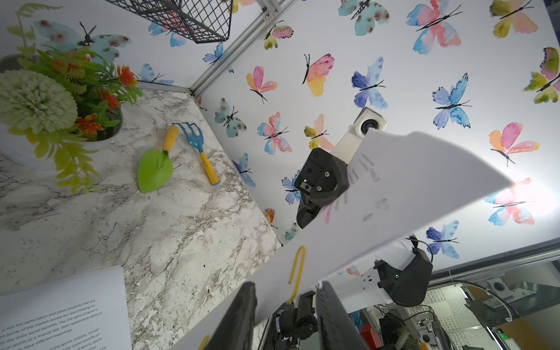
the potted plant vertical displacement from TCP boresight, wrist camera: up: 0.065 m
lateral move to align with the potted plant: left: 0.255 m
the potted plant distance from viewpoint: 0.228 m
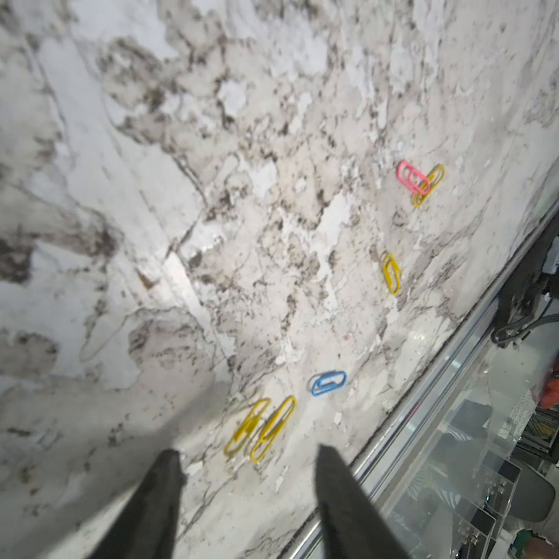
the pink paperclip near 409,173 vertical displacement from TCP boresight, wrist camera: up: 0.066 m
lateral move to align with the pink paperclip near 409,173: right: 0.075 m
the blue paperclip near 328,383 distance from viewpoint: 0.148 m
